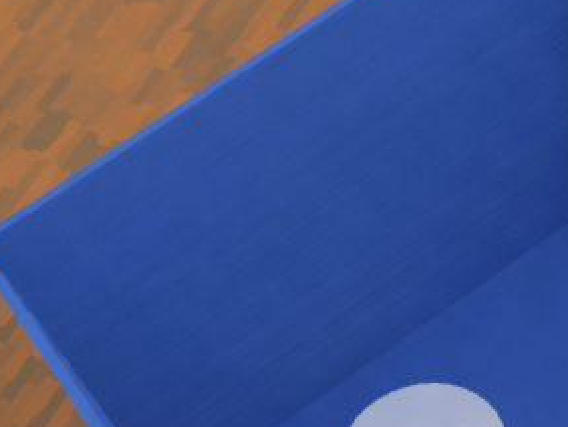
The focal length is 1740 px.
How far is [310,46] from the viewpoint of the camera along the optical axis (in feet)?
2.398

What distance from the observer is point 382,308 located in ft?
2.821

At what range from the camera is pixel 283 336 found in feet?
2.734

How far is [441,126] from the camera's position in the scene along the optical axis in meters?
0.802

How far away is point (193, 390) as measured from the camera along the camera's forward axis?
2.700ft

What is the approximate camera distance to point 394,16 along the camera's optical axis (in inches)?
29.33

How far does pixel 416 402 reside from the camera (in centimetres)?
85.3

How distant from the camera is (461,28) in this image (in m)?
0.770

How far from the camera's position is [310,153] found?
2.522 feet

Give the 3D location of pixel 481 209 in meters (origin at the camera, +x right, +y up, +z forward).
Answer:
(0.097, 0.002, 0.853)
